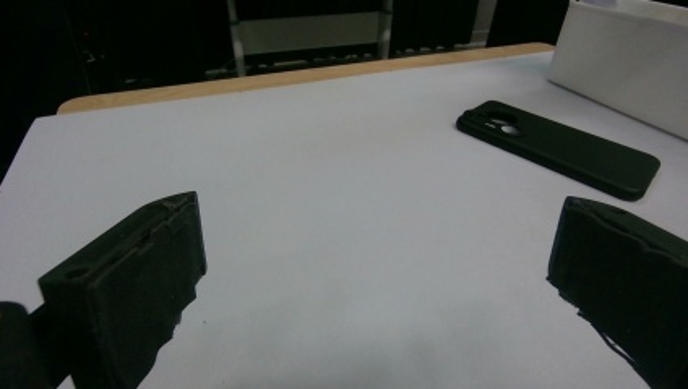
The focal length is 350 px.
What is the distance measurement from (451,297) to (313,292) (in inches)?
3.06

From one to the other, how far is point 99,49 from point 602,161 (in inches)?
84.47

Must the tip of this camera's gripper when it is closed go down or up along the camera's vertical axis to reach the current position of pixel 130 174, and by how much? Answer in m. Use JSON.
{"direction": "up", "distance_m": 0.024}

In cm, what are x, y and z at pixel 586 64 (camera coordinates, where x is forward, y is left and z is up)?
(40.6, -28.2, 15.3)

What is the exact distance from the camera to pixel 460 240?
233mm

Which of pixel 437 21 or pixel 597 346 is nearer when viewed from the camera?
pixel 597 346

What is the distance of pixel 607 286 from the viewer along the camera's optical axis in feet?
0.25

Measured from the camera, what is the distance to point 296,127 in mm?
347

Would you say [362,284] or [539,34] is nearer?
[362,284]

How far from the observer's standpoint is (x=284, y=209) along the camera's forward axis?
0.25 meters

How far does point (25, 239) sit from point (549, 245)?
1.109 ft

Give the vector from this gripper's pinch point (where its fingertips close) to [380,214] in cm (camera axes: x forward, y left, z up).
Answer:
(13.7, -1.6, -0.6)

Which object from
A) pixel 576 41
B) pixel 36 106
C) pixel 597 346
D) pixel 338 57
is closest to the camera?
pixel 597 346

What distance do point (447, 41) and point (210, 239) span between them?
273.9 cm

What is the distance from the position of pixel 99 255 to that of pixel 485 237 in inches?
8.79

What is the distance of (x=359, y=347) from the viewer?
0.572 feet

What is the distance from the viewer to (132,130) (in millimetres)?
332

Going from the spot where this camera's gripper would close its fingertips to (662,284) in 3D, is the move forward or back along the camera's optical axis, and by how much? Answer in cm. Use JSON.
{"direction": "back", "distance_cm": 4.9}

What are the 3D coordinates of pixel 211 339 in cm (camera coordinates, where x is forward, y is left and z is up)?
(17.5, 6.6, -7.2)

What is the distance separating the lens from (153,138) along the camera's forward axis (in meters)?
0.32

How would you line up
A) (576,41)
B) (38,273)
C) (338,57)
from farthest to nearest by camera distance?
(338,57) > (576,41) > (38,273)

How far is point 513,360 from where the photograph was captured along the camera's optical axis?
6.72 inches

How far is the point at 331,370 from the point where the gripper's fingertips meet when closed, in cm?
9.2

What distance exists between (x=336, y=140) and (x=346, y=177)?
0.193 feet

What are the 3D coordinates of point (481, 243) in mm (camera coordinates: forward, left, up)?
(231, -90, -32)

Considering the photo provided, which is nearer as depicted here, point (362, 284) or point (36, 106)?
point (362, 284)

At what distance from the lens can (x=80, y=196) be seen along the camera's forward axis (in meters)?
0.26
